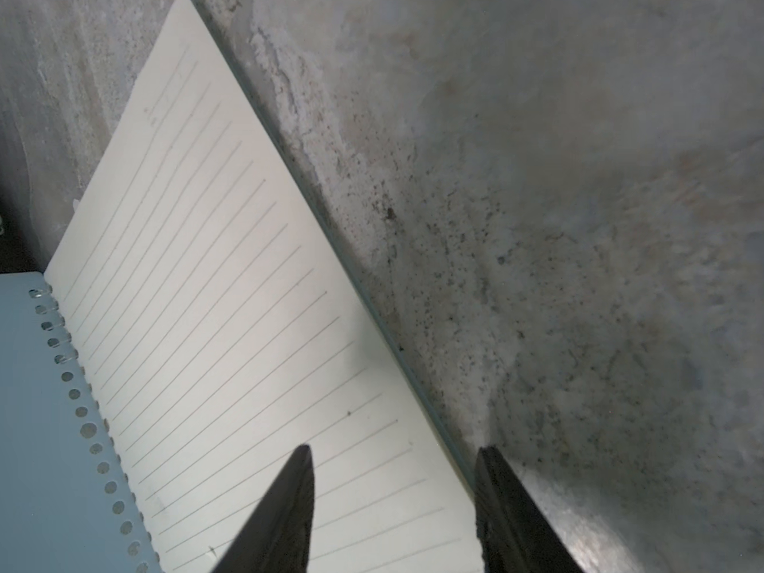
(1) Estimate the straight-line distance from the gripper tips to the lined off-white page.
A) 3 centimeters B) 8 centimeters C) 5 centimeters
Solution: B
